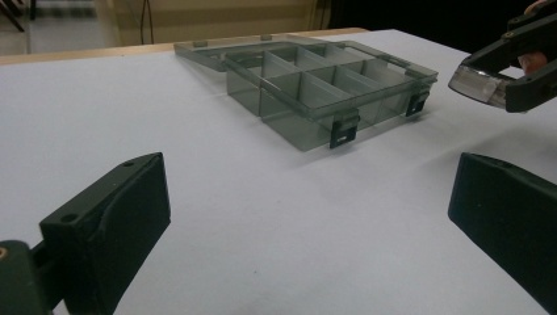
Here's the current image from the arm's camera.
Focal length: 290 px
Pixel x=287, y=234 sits 16.9 centimeters from the camera.
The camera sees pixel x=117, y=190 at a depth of 6.9 centimeters.
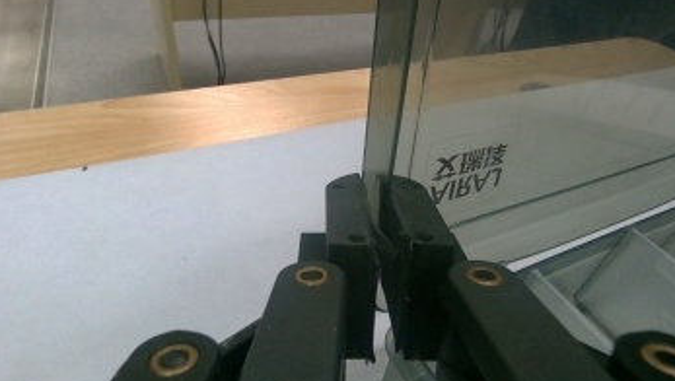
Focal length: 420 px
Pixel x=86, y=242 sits 16.6 centimeters from the camera.
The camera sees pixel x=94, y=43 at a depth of 187.3 centimeters.
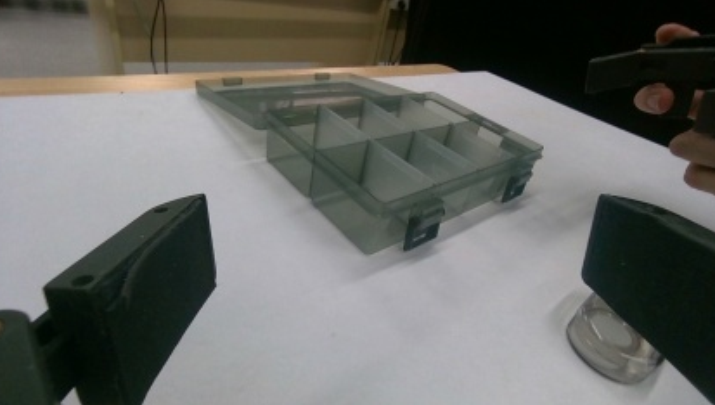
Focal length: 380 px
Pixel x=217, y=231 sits 22.3 centimeters from the camera.
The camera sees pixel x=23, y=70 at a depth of 190.9 centimeters.
